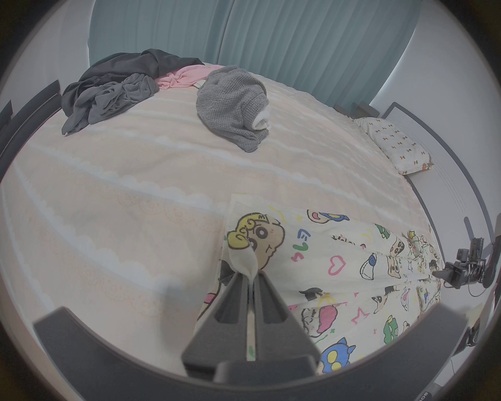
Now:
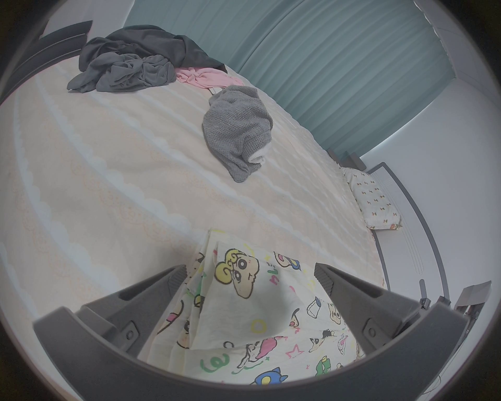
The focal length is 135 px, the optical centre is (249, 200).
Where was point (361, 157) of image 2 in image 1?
[370, 104]
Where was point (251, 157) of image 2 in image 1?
[254, 123]
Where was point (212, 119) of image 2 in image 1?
[204, 103]
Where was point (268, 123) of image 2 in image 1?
[259, 87]
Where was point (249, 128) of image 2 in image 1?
[241, 96]
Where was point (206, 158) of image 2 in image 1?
[211, 139]
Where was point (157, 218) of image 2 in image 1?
[176, 203]
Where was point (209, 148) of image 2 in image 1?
[211, 131]
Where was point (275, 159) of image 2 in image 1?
[281, 124]
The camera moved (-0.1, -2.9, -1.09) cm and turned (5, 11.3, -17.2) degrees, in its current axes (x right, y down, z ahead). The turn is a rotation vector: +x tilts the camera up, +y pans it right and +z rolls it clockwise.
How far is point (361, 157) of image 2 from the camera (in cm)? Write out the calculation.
Match in image 1: (370, 104)
Lens distortion: too large to triangulate
Depth by eye: about 135.4 cm
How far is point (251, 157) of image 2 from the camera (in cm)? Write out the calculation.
Match in image 1: (254, 123)
Lens distortion: too large to triangulate
Depth by eye: about 20.1 cm
